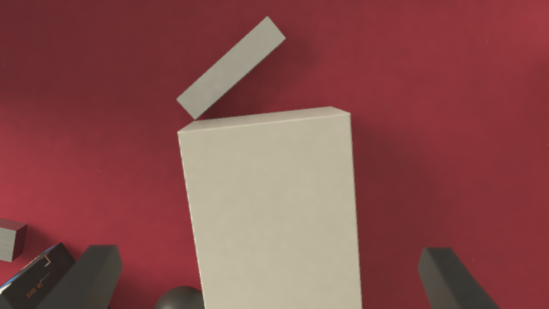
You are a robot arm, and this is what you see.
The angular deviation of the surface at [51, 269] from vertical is 0 deg.
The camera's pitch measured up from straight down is 12 deg.
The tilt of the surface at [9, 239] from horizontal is 0 deg.
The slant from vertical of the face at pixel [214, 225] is 90 deg.
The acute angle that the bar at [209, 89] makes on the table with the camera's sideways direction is 41 deg.
